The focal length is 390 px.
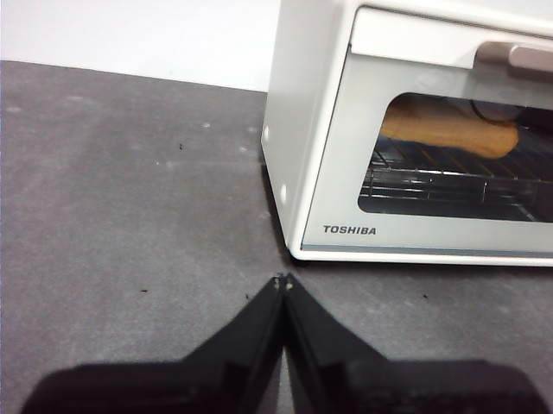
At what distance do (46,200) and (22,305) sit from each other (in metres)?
0.126

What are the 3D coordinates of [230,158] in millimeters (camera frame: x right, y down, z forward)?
(-65, -61, 481)

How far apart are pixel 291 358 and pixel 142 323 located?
179mm

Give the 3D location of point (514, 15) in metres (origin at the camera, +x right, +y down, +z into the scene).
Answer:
(0.127, -0.105, 0.215)

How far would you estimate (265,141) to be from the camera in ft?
1.373

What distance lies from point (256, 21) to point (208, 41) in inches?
3.50

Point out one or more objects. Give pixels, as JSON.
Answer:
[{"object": "corn", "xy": [450, 134]}]

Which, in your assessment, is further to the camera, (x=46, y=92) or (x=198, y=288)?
(x=46, y=92)

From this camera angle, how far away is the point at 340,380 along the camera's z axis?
5.5 cm

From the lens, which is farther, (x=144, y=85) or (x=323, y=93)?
(x=144, y=85)

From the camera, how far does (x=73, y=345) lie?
9.28 inches

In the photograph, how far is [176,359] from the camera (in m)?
0.238

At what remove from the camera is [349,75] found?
0.723 ft

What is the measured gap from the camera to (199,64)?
70.3 cm

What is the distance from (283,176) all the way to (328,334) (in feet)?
0.786

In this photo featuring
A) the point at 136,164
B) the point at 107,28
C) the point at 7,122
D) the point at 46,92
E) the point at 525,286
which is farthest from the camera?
the point at 107,28

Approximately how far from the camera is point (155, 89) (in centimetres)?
65.3

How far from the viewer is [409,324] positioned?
0.291 meters
